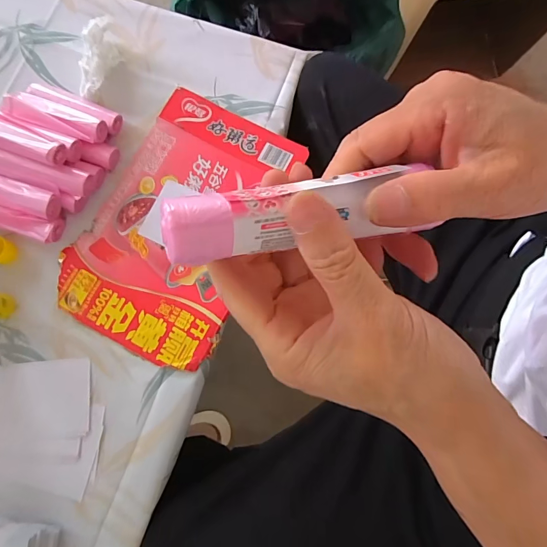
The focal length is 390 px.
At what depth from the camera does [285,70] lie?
1.674ft

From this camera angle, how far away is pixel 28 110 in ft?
1.38

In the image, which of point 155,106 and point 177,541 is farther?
point 155,106

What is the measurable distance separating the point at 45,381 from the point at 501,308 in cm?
45.8

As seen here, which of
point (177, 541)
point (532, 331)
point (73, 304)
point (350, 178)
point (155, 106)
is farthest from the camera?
point (155, 106)

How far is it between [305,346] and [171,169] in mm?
376

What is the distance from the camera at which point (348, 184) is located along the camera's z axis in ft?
0.51

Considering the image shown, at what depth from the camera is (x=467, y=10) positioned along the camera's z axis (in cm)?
69.8

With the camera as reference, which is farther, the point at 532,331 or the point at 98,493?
the point at 98,493

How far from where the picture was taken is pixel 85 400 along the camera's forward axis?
0.42 meters

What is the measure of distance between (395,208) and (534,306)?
20.9 centimetres

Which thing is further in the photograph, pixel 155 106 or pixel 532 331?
pixel 155 106

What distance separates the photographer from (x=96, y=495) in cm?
40.9

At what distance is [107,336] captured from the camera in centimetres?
43.6

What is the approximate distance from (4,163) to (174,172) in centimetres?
19.3

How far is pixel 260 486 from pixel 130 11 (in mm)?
615

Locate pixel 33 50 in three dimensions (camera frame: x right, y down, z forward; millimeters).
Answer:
(-324, -301, 478)

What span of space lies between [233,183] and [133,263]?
0.16m

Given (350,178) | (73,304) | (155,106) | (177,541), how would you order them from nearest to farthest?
(350,178), (177,541), (73,304), (155,106)

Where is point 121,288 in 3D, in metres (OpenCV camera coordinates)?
(-0.181, 0.016, 0.445)

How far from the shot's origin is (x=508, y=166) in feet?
0.53

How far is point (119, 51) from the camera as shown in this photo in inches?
19.13

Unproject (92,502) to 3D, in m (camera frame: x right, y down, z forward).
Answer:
(-0.192, 0.238, 0.407)
